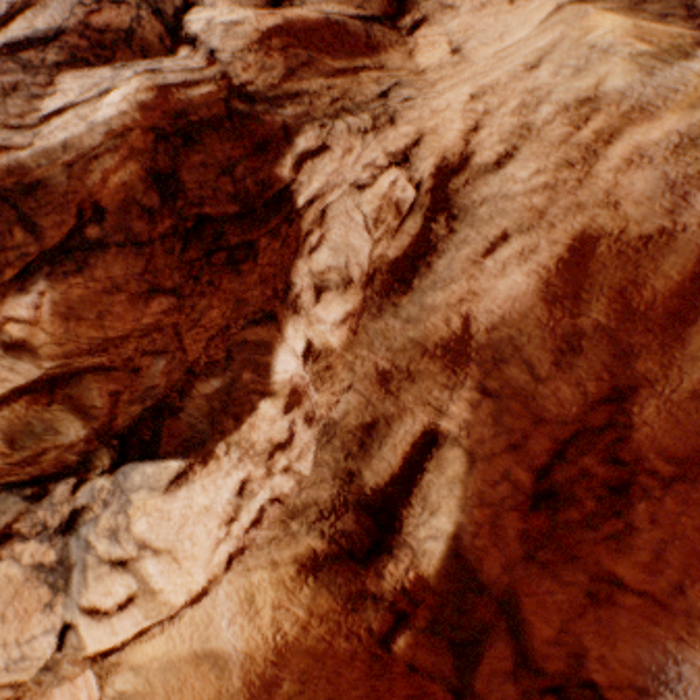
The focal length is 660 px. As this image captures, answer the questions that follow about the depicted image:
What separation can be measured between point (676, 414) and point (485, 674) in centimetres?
332

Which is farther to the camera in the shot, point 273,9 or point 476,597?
point 273,9

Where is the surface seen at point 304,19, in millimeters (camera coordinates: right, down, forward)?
(-770, -5421, 11341)

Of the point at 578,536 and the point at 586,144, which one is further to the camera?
the point at 586,144

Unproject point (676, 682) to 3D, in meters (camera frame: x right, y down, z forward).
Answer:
(3.26, 3.34, 6.55)

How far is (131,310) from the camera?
9175 millimetres

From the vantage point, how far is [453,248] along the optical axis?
786 cm

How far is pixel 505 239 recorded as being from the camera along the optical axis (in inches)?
301

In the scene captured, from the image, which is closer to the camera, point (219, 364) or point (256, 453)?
point (256, 453)

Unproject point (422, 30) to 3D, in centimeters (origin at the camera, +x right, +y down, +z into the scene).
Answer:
(123, -546, 1184)

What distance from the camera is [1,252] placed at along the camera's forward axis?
385 inches

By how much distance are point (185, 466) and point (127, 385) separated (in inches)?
60.6

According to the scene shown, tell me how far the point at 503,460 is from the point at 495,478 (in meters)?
0.22

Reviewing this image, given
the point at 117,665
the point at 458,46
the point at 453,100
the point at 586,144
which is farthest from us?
the point at 458,46

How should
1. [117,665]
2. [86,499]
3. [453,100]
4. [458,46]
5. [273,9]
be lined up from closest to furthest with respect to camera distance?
[117,665]
[86,499]
[453,100]
[458,46]
[273,9]

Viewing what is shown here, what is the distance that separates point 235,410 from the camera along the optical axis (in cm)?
877

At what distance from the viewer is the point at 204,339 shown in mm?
8892

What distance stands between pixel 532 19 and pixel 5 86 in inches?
326

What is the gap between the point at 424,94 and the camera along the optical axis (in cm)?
1003

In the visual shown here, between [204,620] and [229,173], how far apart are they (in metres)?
6.00

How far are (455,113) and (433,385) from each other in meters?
3.90

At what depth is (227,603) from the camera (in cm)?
680

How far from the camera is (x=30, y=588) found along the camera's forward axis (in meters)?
7.85
